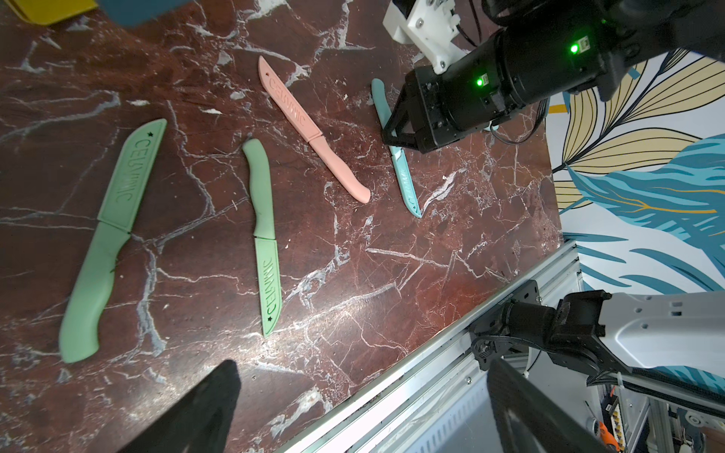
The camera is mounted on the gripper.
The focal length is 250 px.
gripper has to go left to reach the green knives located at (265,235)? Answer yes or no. yes
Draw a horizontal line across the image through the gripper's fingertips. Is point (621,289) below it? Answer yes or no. no
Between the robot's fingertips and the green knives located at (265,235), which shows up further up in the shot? the green knives located at (265,235)
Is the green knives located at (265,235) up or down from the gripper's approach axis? down
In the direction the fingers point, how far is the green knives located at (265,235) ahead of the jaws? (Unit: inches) 5.7
